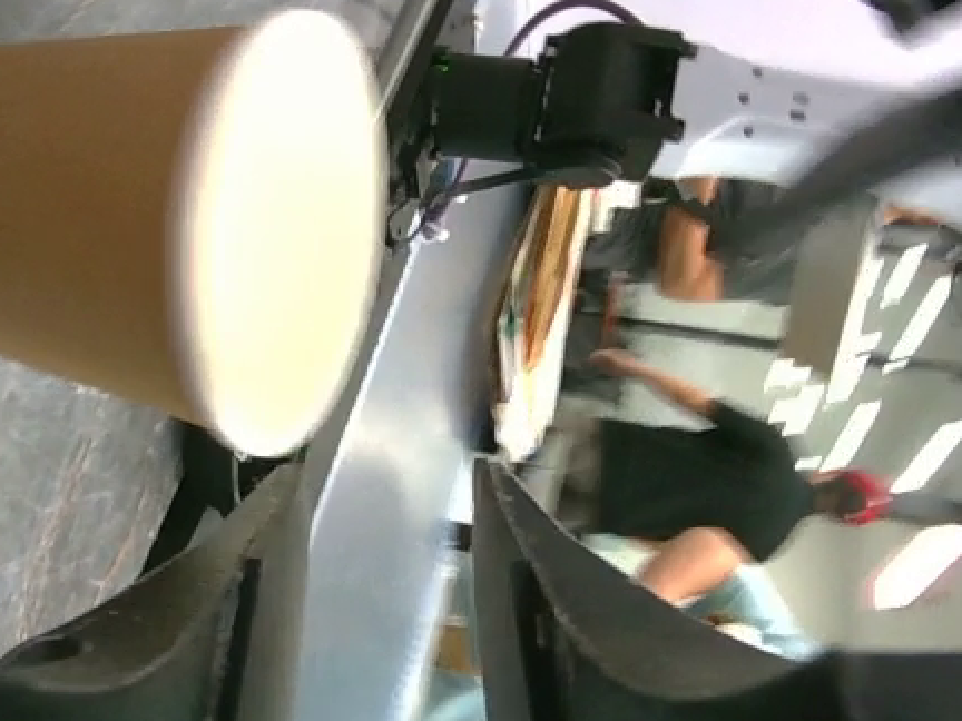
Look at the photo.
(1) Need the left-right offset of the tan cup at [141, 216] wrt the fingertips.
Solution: left: 3.9 cm
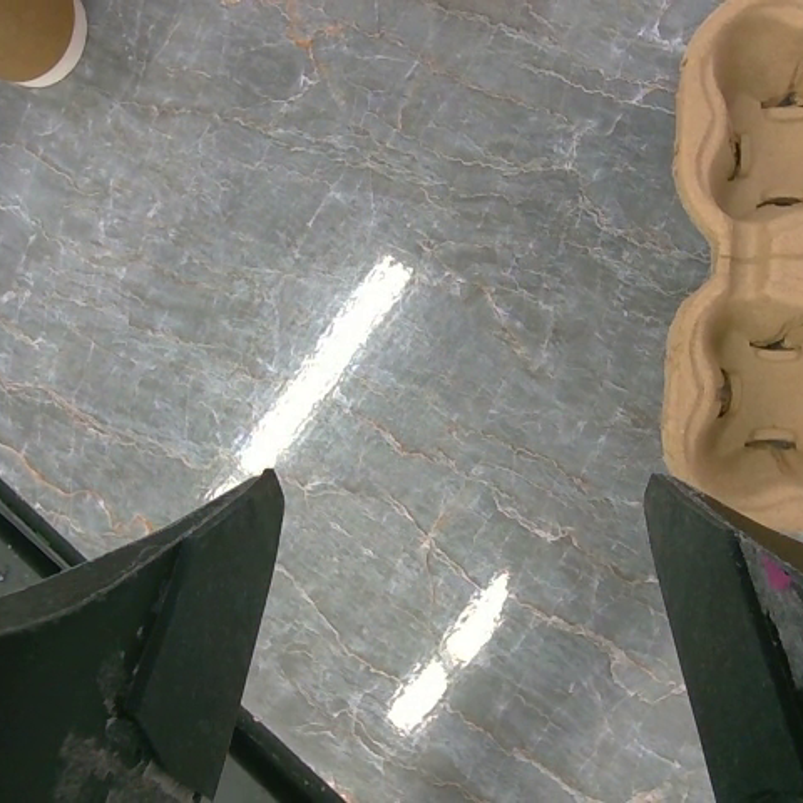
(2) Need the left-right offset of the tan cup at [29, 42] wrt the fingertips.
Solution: left: 21.7 cm
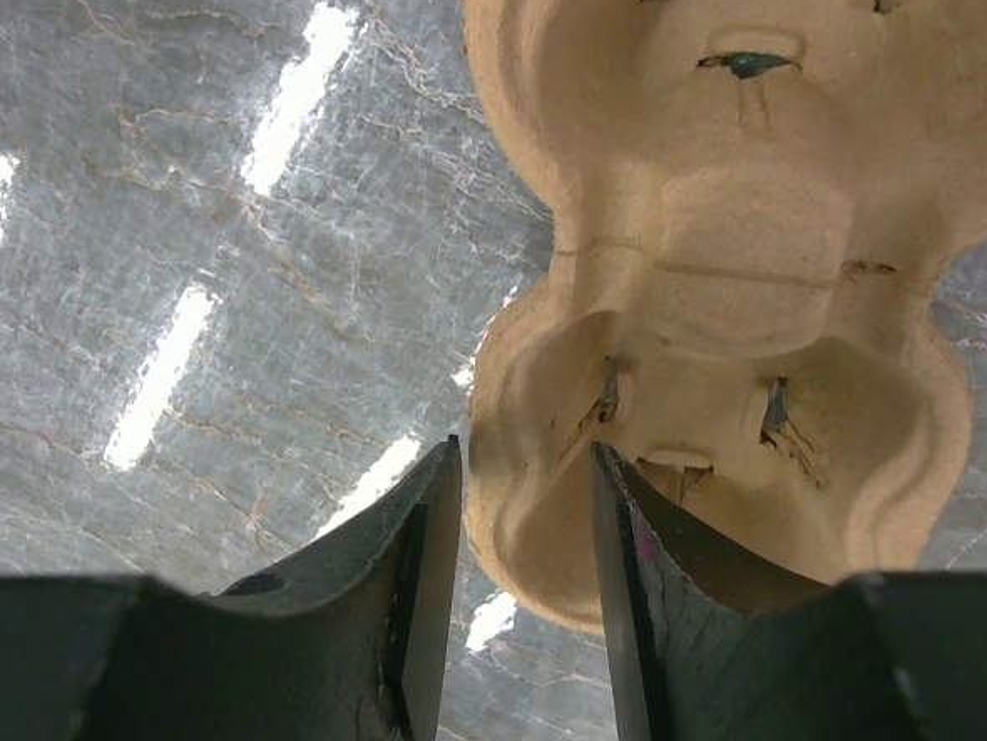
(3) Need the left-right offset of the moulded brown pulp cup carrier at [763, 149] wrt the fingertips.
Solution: right: 4.3 cm
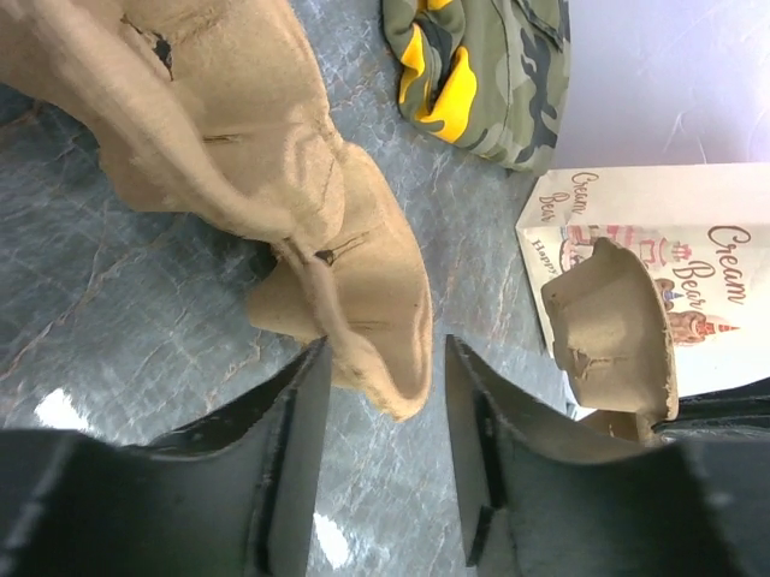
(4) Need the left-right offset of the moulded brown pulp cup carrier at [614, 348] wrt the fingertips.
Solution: right: 11.8 cm
